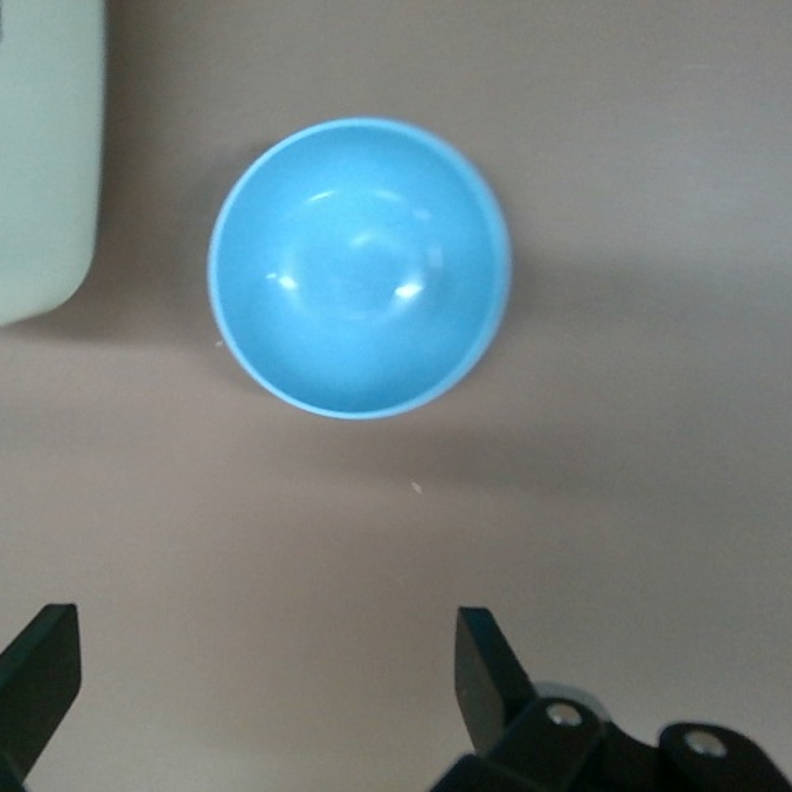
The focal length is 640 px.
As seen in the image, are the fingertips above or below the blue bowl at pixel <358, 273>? In the image, the fingertips are below the blue bowl at pixel <358, 273>.
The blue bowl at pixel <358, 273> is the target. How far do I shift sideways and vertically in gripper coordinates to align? To line the gripper up with the blue bowl at pixel <358, 273> in its own frame, it should move 3.6 centimeters to the right and 11.4 centimeters up.
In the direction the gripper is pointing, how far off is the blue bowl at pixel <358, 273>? 17.4 centimeters in the pointing direction.
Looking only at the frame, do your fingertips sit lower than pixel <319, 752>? No.
